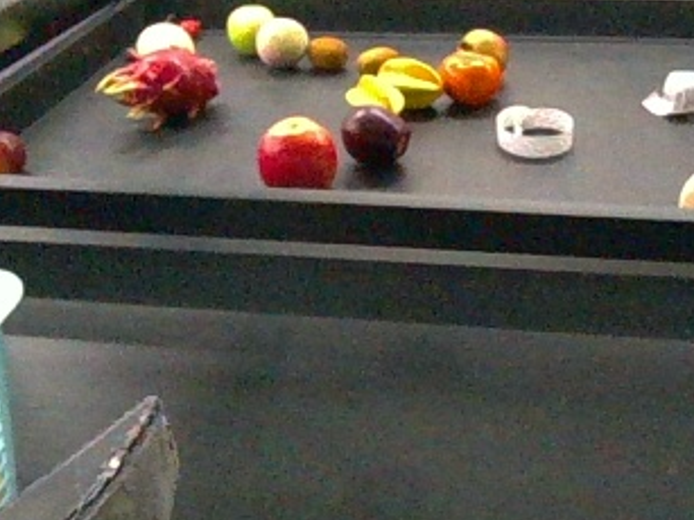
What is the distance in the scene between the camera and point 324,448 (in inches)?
28.64

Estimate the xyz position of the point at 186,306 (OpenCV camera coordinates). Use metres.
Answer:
(-0.154, 0.044, 0.908)

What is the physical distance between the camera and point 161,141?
1.248 metres

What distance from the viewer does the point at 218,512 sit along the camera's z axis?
0.687 meters

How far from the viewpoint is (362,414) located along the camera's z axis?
0.755 meters

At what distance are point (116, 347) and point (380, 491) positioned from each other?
0.314 metres

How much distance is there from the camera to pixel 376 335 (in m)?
0.842

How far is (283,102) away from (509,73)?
347mm

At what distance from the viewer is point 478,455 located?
0.704 m

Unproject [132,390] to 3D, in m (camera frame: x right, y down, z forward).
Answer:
(-0.184, 0.112, 0.814)

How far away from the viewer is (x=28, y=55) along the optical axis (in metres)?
1.477

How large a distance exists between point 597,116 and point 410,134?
27.0 centimetres

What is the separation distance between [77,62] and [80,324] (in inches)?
27.46

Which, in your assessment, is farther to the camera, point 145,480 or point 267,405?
point 267,405

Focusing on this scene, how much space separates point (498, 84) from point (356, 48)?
331mm

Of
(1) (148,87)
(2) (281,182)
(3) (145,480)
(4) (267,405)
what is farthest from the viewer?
(1) (148,87)

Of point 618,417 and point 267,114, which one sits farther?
point 267,114

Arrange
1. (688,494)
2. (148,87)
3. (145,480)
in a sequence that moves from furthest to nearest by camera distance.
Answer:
(148,87)
(688,494)
(145,480)

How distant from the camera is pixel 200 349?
85.0 cm

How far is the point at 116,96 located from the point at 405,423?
734 mm

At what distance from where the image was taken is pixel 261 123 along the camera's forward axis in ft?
4.178

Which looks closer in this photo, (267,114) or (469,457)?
(469,457)

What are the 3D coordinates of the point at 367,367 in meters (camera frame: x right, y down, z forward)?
(0.020, 0.095, 0.807)
